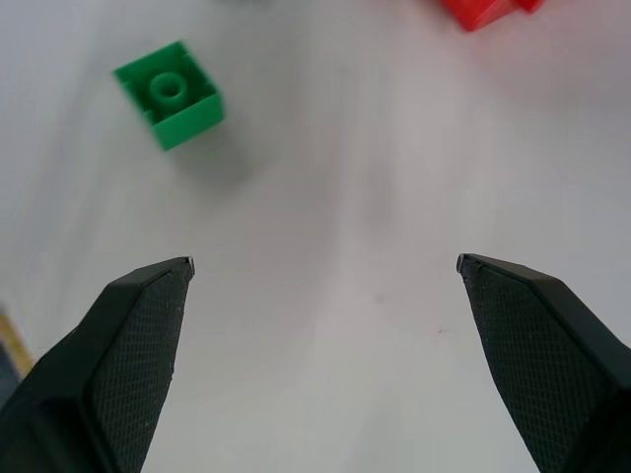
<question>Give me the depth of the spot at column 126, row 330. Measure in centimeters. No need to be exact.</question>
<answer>7</answer>
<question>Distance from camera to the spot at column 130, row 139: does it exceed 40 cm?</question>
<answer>nope</answer>
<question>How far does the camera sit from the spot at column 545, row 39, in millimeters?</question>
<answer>219</answer>
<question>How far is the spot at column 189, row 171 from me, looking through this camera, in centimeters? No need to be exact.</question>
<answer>18</answer>
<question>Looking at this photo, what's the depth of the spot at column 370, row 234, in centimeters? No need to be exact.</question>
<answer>18</answer>
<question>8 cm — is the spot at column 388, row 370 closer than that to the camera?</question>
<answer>nope</answer>
